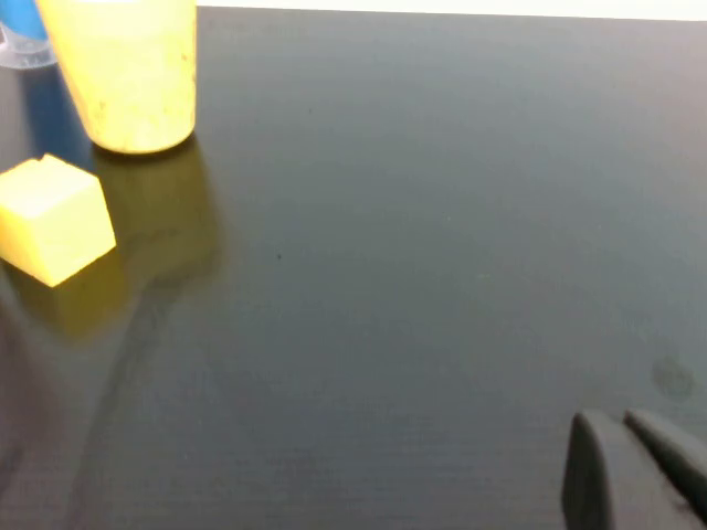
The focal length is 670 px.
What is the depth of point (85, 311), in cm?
27.8
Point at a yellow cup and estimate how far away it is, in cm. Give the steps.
Location: (127, 71)
Opposite edges: (63, 77), (196, 77)
Apparent span = 196 - 63 = 133 px
Physical span: about 6.9 cm
Depth = focal length * physical span / apparent span = 670 * 6.9 / 133 = 34.8 cm
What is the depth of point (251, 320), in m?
0.278
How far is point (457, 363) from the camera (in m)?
0.267
